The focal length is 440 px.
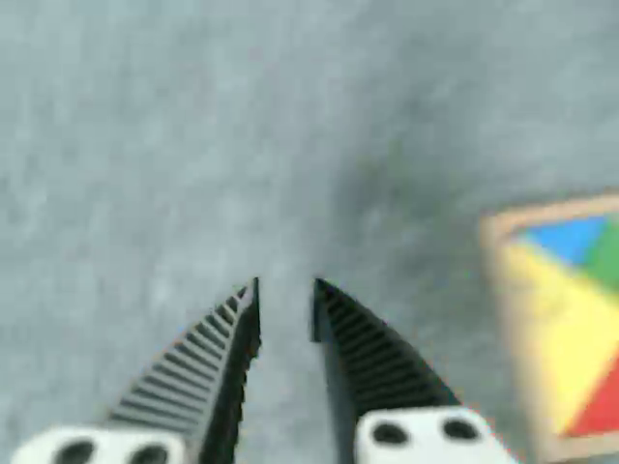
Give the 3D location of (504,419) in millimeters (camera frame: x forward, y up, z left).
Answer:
(207, -88, -93)

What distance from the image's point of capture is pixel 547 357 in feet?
0.656

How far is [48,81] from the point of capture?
0.229 meters

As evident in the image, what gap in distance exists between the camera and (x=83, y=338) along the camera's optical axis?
21.6cm

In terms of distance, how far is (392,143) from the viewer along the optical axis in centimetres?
22.1

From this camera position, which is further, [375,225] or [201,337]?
[375,225]

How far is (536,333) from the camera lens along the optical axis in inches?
7.92

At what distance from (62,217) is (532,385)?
0.243 m

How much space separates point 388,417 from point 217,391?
33 millimetres

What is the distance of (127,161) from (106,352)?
0.095 meters

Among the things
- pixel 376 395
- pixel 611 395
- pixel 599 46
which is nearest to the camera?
pixel 376 395

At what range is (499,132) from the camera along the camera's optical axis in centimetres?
22.0

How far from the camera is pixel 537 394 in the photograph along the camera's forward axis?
8.02 inches

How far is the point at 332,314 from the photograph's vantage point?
11.4cm

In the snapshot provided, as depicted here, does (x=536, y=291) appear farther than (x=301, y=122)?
No

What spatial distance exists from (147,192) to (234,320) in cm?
13.9

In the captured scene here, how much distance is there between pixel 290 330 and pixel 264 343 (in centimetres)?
1.4

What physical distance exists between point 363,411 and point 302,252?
0.451 ft

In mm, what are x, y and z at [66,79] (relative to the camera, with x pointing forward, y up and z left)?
(228, 80, 126)

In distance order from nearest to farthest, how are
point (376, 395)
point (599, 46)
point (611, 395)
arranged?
point (376, 395) < point (611, 395) < point (599, 46)

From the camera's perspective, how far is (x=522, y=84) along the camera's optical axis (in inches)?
8.76

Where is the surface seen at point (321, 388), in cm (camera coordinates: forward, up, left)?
(21.1, -7.5, -0.7)

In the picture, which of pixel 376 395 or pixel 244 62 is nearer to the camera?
pixel 376 395
